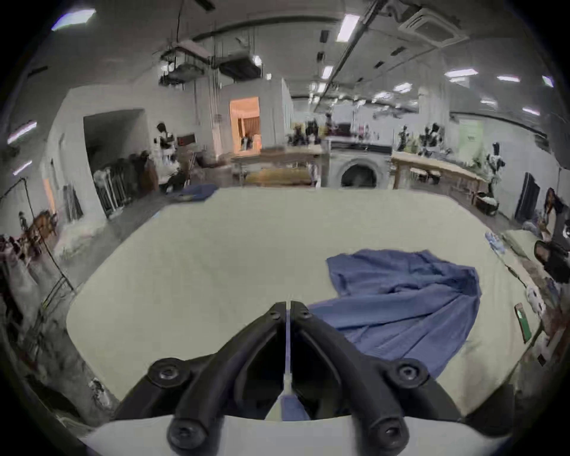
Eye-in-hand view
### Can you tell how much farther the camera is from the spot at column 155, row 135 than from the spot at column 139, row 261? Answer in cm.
The spot at column 155, row 135 is farther by 278 cm.

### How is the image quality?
Somewhat blurry, with wide-angle distortion and dark corners.

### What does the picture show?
A robot gripper is over a large pale table with a crumpled blue cloth on it, in a big room with more tables and equipment behind.

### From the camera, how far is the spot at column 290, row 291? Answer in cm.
About 37 cm.

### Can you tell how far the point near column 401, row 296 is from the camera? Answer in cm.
Somewhere near 30 cm.

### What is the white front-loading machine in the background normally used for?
It is normally used for washing or drying clothes.

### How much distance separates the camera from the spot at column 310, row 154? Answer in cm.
Close to 138 cm.

